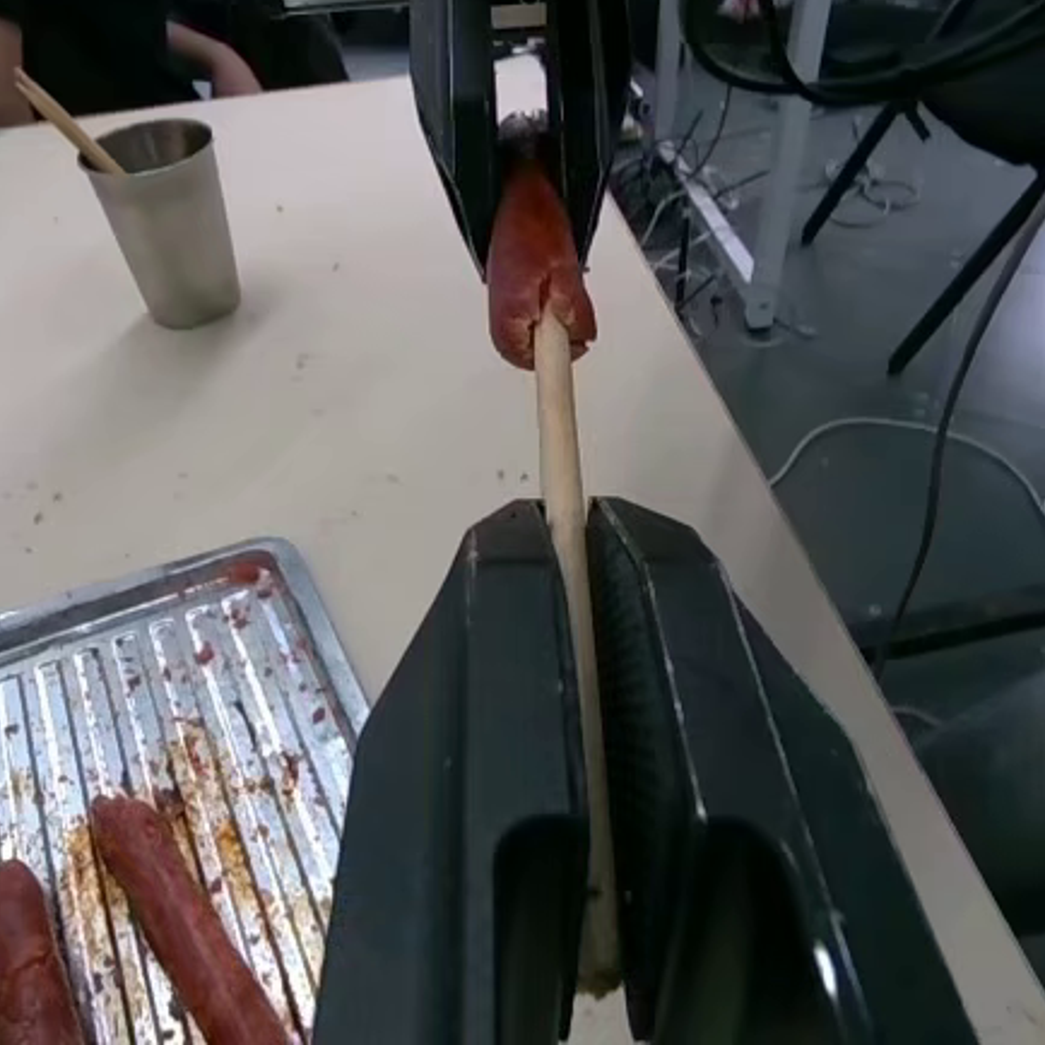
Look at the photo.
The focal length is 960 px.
distance camera the cup 447 mm
What's the cup's width? 52 mm
What is the length of the cup at its widest or tallest, whichever is longer? 102 mm
